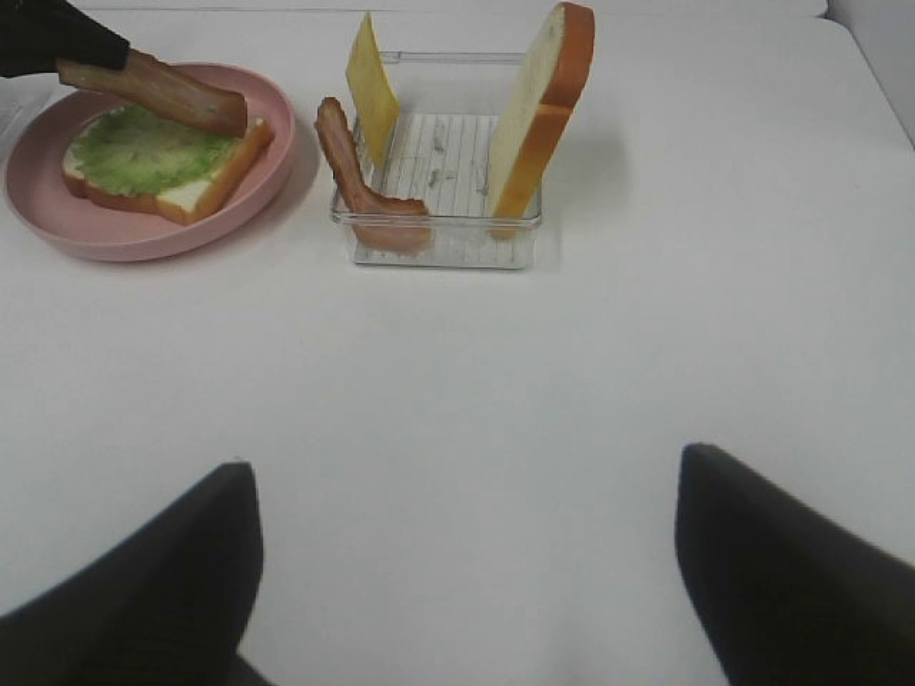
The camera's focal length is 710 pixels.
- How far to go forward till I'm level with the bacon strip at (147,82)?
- 0.394 m.
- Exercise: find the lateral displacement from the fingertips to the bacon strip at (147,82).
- 0.193 m left.
